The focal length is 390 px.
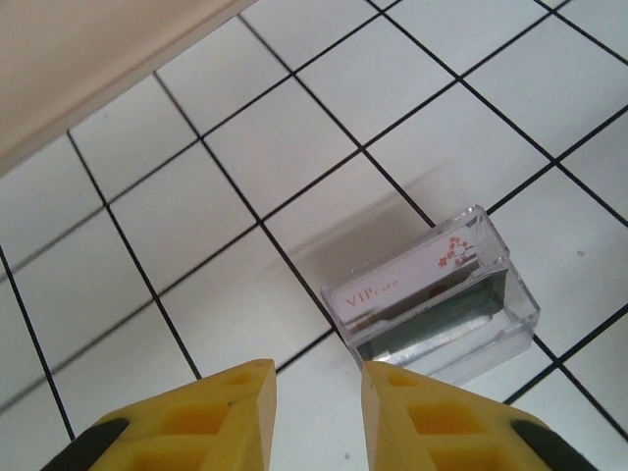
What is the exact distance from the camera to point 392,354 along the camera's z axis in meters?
0.226

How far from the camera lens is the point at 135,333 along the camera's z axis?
0.293m

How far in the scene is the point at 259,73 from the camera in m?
0.352

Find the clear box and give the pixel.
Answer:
(431, 295)

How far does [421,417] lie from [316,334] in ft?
0.676

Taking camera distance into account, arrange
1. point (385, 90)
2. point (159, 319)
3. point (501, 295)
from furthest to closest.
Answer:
point (385, 90) → point (159, 319) → point (501, 295)

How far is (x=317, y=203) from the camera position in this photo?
302mm

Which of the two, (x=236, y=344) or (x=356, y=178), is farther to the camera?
(x=356, y=178)

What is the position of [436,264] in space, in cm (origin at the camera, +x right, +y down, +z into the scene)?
(7.1, 1.5, 22.1)

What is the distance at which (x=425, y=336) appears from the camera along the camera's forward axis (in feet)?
0.746

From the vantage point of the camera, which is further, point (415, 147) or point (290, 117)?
point (290, 117)

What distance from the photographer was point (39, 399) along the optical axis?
289mm

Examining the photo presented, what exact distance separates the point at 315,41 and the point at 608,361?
0.333m

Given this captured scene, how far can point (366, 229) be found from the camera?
28.9 cm

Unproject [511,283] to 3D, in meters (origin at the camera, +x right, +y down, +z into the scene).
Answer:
(0.112, 0.025, 0.217)

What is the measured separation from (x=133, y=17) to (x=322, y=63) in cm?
18.0

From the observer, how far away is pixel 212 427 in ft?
0.243

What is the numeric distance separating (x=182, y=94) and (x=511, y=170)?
0.291m
